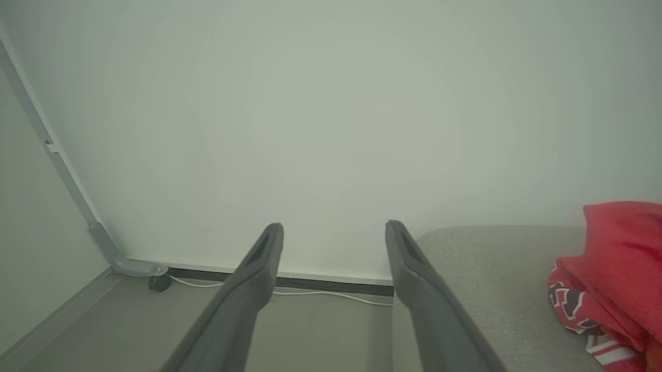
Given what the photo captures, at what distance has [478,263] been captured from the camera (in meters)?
0.358

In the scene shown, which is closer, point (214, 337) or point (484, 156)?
point (214, 337)

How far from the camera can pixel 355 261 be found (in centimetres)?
73.9

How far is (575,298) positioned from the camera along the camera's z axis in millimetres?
216

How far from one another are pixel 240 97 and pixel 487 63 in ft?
1.616

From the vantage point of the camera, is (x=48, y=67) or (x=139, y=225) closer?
(x=48, y=67)

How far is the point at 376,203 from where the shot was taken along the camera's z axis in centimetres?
62.9

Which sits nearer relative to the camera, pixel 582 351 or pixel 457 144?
pixel 582 351

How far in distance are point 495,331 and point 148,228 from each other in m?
0.953

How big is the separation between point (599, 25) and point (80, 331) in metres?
1.410

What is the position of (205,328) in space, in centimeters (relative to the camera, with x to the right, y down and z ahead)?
(-3.1, 3.1, 6.3)

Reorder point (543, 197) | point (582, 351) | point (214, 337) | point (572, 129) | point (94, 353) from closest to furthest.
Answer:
point (214, 337) < point (582, 351) < point (572, 129) < point (543, 197) < point (94, 353)

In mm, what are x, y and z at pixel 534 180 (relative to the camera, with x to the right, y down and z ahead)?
(442, -54, 531)

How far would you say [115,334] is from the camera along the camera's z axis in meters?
0.713

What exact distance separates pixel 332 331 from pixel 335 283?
146 millimetres

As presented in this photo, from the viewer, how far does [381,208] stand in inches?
24.96

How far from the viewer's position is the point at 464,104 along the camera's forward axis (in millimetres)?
483

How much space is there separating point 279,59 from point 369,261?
550 millimetres

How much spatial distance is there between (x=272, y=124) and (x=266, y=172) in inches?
4.80

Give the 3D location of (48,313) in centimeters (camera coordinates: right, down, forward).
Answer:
(-80.3, 31.0, 68.3)

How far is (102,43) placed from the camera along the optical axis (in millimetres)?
542

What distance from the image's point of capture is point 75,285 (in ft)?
2.474

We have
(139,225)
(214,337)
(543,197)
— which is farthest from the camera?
(139,225)
